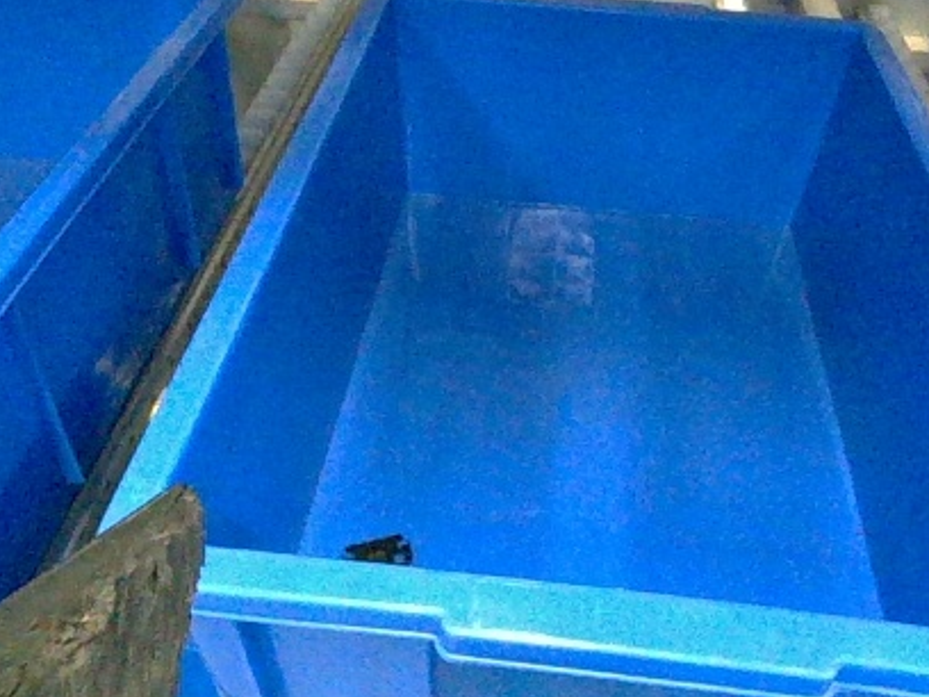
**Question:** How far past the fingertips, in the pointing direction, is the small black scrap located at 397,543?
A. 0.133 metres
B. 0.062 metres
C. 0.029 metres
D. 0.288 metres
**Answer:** D. 0.288 metres

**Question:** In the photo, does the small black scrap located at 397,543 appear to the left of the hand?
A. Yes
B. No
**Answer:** A. Yes

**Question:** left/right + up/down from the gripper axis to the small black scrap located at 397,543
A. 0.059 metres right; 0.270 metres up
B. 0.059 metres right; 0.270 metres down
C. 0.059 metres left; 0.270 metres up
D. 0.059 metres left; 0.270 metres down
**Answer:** D. 0.059 metres left; 0.270 metres down

